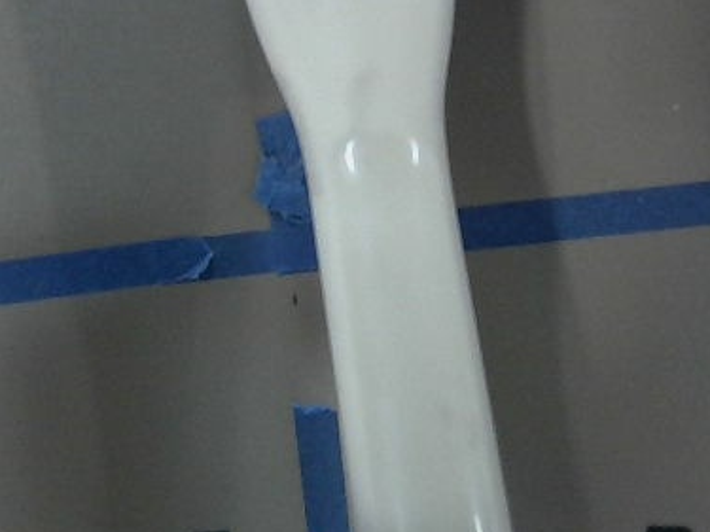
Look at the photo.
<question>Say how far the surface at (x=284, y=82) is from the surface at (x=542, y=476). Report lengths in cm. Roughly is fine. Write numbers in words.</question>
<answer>eleven centimetres</answer>
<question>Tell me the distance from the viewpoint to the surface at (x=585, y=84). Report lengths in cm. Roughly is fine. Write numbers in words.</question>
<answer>nineteen centimetres</answer>
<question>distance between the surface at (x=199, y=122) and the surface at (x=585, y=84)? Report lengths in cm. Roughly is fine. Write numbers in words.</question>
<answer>nine centimetres</answer>
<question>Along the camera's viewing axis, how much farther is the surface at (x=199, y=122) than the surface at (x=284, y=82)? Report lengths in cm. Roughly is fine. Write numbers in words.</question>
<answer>five centimetres</answer>
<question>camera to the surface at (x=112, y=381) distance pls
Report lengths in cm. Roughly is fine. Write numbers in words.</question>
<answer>twenty centimetres</answer>
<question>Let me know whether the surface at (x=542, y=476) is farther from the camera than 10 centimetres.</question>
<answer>yes</answer>
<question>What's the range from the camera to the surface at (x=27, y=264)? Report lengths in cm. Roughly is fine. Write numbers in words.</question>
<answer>twenty centimetres</answer>
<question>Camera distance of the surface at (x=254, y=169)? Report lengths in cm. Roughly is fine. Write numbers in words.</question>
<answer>twenty centimetres</answer>
